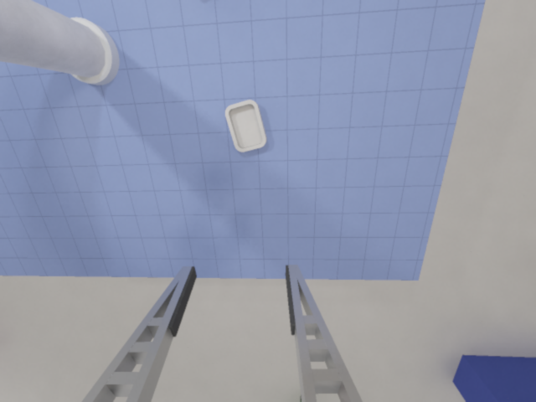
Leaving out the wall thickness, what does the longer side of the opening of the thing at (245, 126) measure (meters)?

Approx. 0.07 metres

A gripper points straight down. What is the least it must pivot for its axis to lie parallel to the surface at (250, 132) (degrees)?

Approx. 90°

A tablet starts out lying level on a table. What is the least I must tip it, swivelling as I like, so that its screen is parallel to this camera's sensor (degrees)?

Approx. 20°

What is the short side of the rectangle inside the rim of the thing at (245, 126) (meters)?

Approx. 0.04 metres

